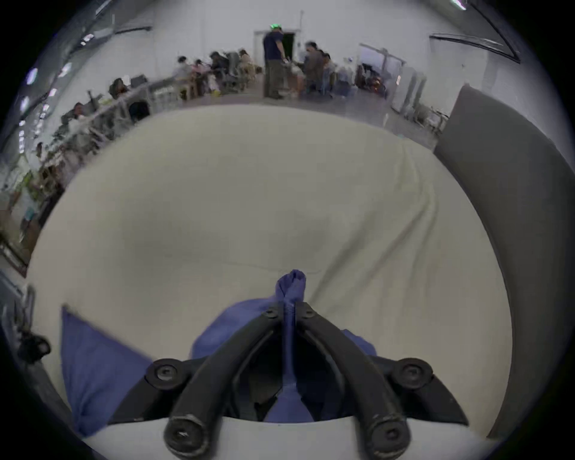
Depth of pixel 196,207 from the viewer?
(A) 0.17 m
(B) 0.32 m
B
is pixel 192,182 closer than 0.3 m to the camera
(A) Yes
(B) No
B
quick check: pixel 389,221 or pixel 393,99 closer to cam?
(A) pixel 393,99
(B) pixel 389,221
B
